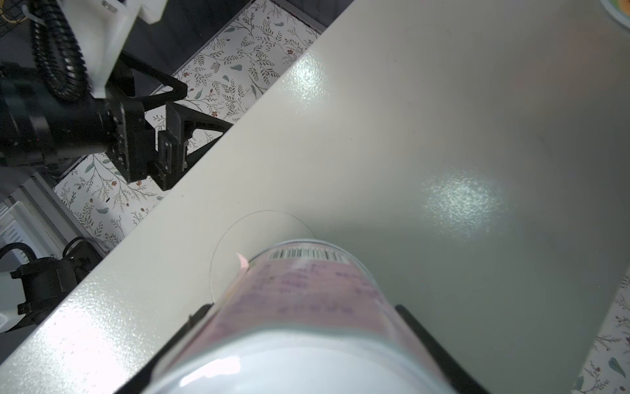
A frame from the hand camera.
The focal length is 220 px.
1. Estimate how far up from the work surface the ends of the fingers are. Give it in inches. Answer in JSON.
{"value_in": 0.7}
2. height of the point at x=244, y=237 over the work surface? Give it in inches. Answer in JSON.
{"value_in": 0.0}
